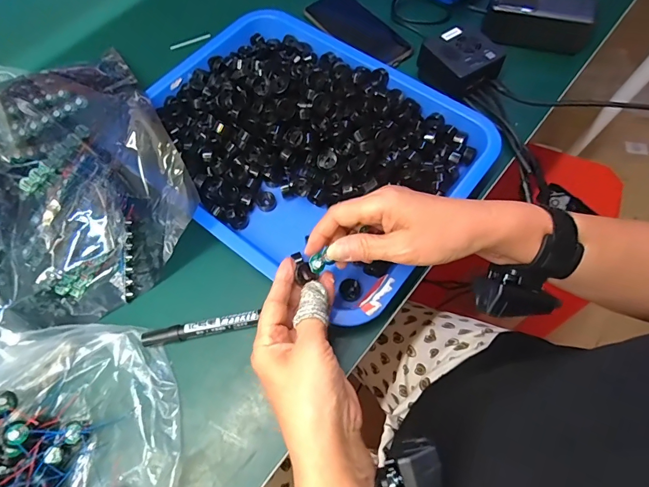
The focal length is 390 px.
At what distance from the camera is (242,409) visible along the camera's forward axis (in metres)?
0.36

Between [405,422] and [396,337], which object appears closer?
[405,422]

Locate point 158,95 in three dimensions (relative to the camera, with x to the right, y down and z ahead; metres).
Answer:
(-0.206, -0.184, 0.482)

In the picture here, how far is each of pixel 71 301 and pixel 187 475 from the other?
21.1 centimetres

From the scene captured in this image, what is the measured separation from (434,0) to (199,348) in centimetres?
56.6

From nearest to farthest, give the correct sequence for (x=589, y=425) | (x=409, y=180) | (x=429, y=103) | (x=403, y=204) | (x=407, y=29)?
1. (x=589, y=425)
2. (x=403, y=204)
3. (x=409, y=180)
4. (x=429, y=103)
5. (x=407, y=29)

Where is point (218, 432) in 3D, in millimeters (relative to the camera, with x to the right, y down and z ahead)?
(-95, 169, 350)

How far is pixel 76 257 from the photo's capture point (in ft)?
1.29

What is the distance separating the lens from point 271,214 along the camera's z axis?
0.44 meters

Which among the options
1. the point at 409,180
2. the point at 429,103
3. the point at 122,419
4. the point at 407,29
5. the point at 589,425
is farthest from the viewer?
the point at 407,29

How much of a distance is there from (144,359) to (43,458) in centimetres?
10.7

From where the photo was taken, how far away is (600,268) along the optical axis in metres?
0.32

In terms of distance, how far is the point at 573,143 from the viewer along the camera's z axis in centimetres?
125.0

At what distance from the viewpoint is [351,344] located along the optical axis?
15.18 inches

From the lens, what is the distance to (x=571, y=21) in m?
0.50

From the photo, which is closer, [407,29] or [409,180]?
[409,180]

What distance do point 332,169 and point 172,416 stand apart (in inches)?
11.35

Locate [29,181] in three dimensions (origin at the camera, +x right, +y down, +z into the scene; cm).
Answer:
(-31.9, -6.7, 41.7)

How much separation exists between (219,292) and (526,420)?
11.69 inches

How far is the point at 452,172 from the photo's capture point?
1.454 ft

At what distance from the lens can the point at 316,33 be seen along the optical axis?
51.7cm

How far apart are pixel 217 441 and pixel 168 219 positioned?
21.8 centimetres
